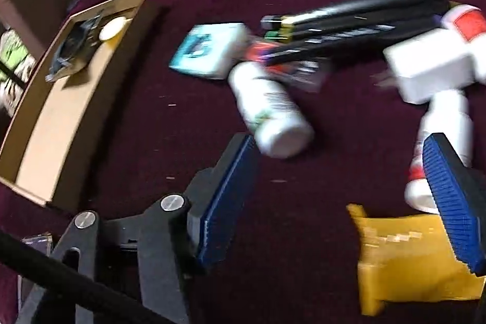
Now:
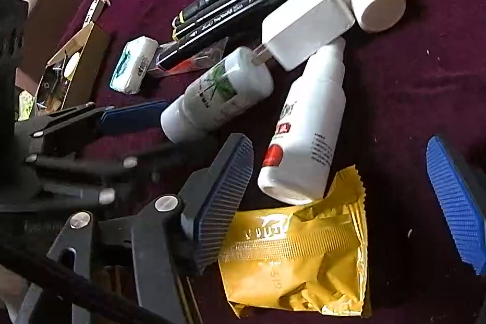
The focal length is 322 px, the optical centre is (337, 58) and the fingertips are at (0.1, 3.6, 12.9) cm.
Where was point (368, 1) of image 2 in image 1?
out of view
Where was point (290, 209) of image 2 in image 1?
[427, 217]
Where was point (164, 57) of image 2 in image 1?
[270, 53]
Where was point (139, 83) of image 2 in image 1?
[227, 70]
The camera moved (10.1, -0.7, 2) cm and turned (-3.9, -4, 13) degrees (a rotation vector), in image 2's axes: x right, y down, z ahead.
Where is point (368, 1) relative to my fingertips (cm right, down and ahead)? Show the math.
In image 1: out of view, so can't triangulate
Depth by eye ≈ 16.6 cm
Right of the camera = (x − centre x) × depth / focal length = (368 − 337) × 16.6 / 322 = 1.6 cm
Down from the camera = (y − centre y) × depth / focal length = (1 − 58) × 16.6 / 322 = -2.9 cm
Offset = (right, down, depth) − fingertips = (1.6, -2.9, 16.6) − (0.1, 3.6, 12.9) = (1.5, -6.5, 3.7) cm
Between the fingers? no
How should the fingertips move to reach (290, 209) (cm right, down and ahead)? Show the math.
In image 1: (427, 217)
Lens distortion: too large to triangulate
Depth by eye ≈ 12.1 cm
Right of the camera ≈ -2.0 cm
Down from the camera ≈ 6.2 cm
Offset = (right, down, depth) − fingertips = (-2.0, 6.2, 12.1) − (0.1, 3.6, 12.9) = (-2.1, 2.6, -0.8) cm
Between the fingers? no
